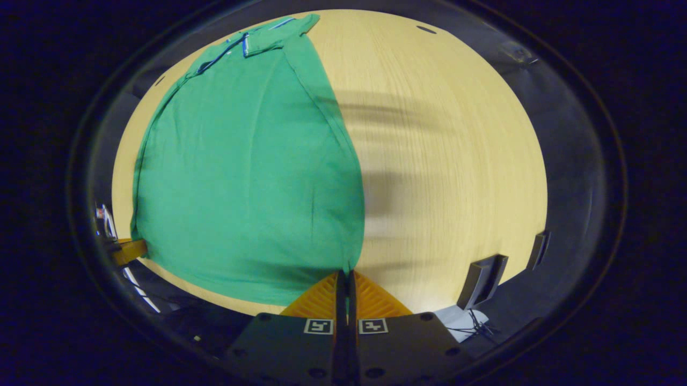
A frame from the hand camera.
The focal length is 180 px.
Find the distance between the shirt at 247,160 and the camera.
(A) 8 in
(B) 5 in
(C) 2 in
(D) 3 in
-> (B)
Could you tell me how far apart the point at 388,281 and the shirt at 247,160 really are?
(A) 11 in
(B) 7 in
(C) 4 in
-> (B)
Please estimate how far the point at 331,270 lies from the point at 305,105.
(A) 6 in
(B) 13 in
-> (A)
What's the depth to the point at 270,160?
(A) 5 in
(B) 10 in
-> (A)
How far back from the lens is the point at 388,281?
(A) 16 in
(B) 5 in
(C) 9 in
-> (B)
